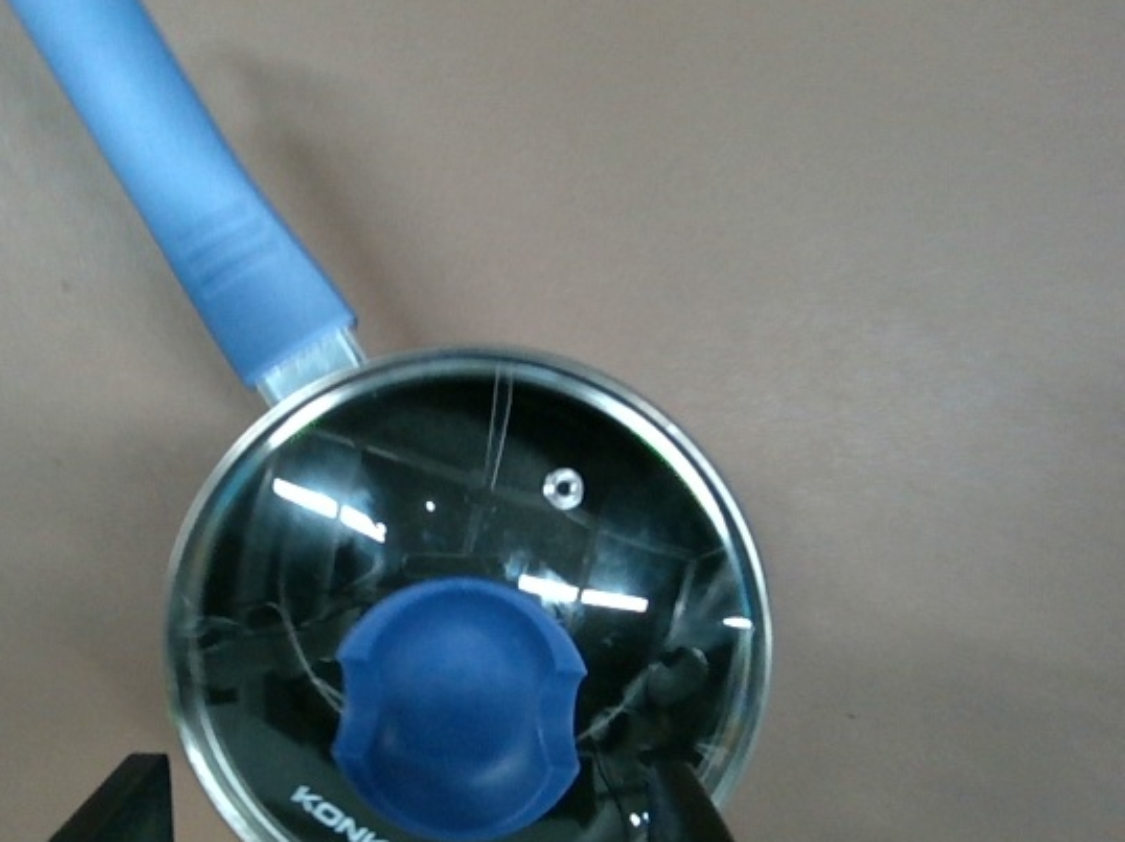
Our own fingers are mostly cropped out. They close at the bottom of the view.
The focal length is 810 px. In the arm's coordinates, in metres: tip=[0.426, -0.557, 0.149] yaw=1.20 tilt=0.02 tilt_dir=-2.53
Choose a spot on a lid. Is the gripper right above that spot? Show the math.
Lid: pixel (452, 533)
Where the gripper would land: (419, 764)
Error right in the picture ~ 0.007 m
Error up in the picture ~ 0.049 m
Picture right, in the arm's axes = (cos(yaw), sin(yaw)) = (cos(1.20), sin(1.20)) = (0.362, 0.932)
Picture up, in the arm's axes = (-sin(yaw), cos(yaw)) = (-0.932, 0.362)
Move = error right * picture right + error up * picture up = 0.007 * (0.362, 0.932) + 0.049 * (-0.932, 0.362) = (-0.043, 0.024) m
New position = tip + move = (0.426, -0.557) + (-0.043, 0.024) = (0.383, -0.533) m
Distance to move = sqrt((-0.043)**2 + 0.024**2) = 0.049 m
Lined up (within 0.02 m)? 0.049 >= 0.02, so no
